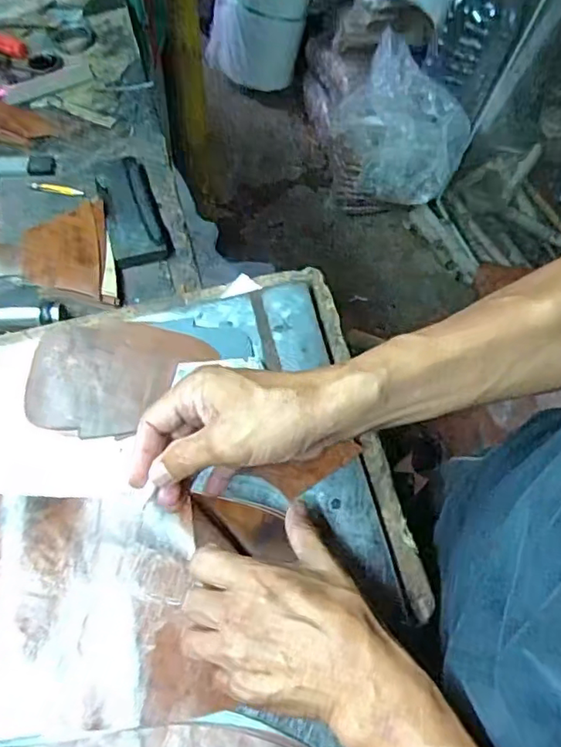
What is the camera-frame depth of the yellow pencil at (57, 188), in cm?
63.6
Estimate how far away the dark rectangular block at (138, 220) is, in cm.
61.5
